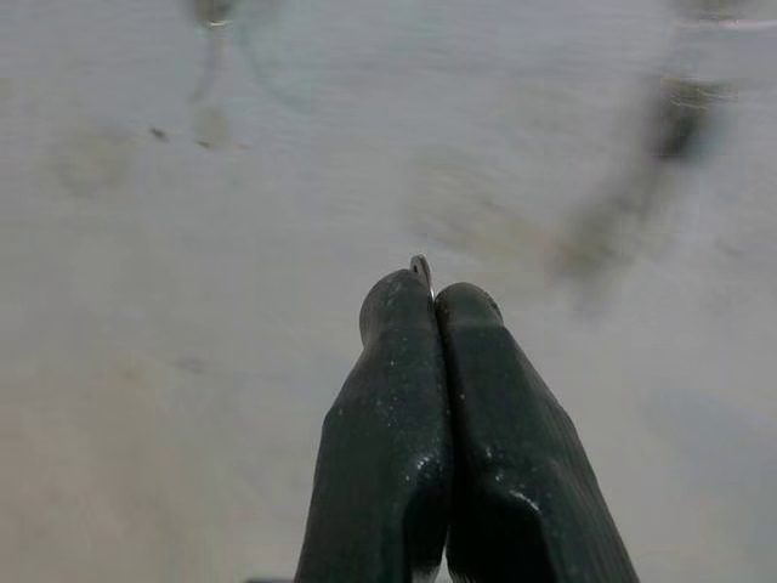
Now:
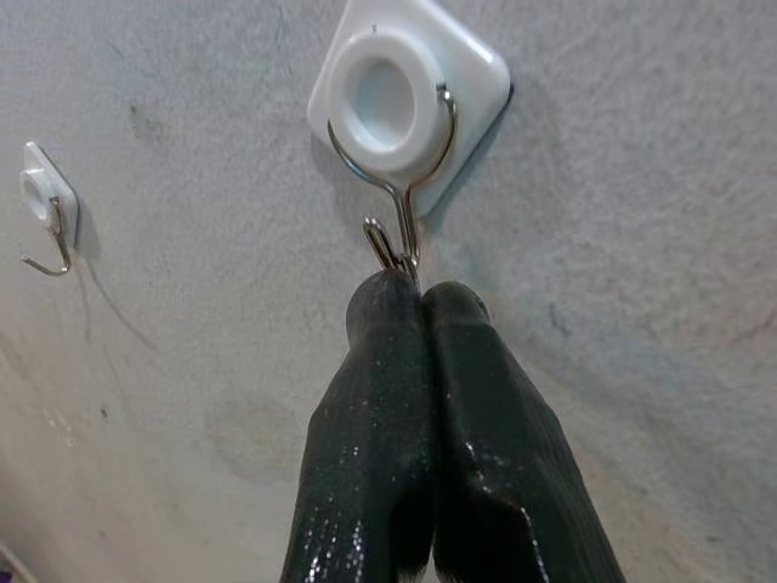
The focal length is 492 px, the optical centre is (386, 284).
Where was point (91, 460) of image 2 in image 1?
out of view
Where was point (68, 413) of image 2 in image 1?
out of view
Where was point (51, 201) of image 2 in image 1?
out of view
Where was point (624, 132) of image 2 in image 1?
out of view
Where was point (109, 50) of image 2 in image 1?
out of view
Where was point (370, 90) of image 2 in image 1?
out of view
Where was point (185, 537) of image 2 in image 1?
out of view
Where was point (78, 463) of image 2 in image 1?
out of view
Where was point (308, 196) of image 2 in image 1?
out of view
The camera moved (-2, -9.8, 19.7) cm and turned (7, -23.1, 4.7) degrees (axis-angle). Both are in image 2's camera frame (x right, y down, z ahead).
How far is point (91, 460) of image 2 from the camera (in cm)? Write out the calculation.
Same point in image 1: out of view, so can't triangulate
Estimated depth ≈ 34.4 cm
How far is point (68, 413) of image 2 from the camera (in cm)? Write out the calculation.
Same point in image 1: out of view, so can't triangulate
Estimated depth ≈ 33.2 cm
